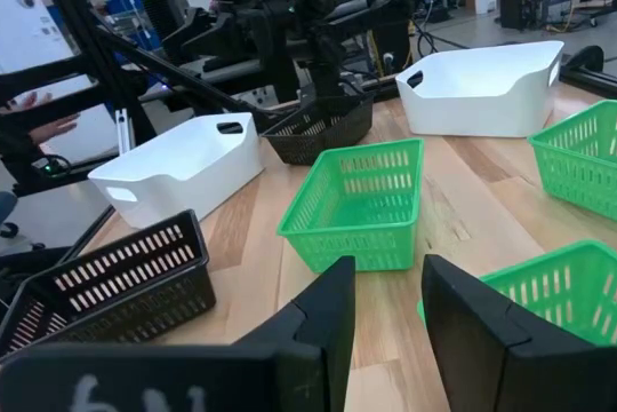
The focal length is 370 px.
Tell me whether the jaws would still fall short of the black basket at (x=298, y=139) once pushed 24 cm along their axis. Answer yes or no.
yes

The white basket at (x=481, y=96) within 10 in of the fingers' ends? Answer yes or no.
no

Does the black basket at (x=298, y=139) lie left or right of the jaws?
left

